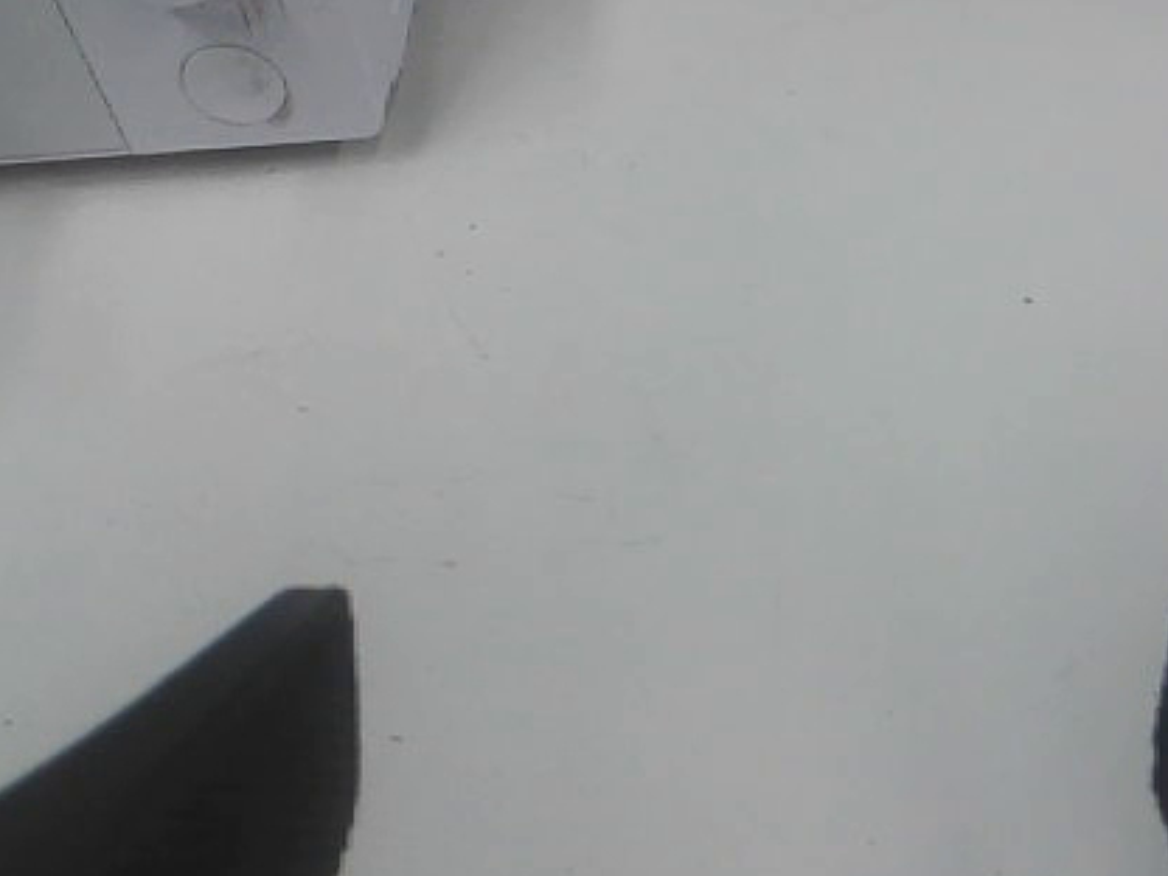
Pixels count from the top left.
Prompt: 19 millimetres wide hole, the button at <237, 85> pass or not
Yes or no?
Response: no

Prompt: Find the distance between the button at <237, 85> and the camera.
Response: About 50.3 centimetres.

